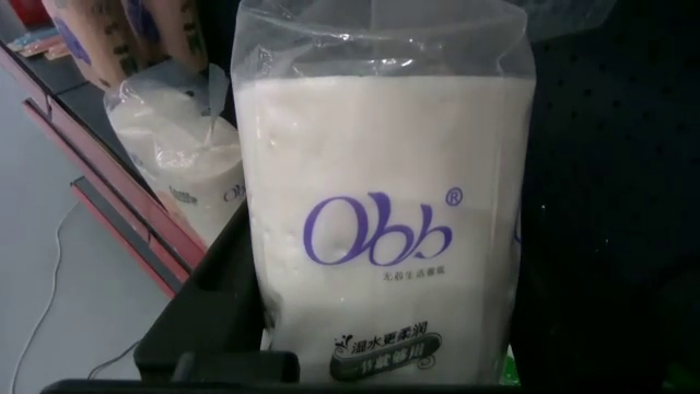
Between the spot at [610, 228] and the spot at [117, 223], the more distant from the lens is the spot at [117, 223].
The spot at [166, 72] appears at a camera distance of 361 millimetres.
The camera is separated from the spot at [149, 97] by 330 millimetres.
In this image, the depth of the spot at [103, 18] is roughly 508 millimetres.
Relative to the camera, the spot at [28, 58] is deeper than the spot at [146, 79] by 307 millimetres.
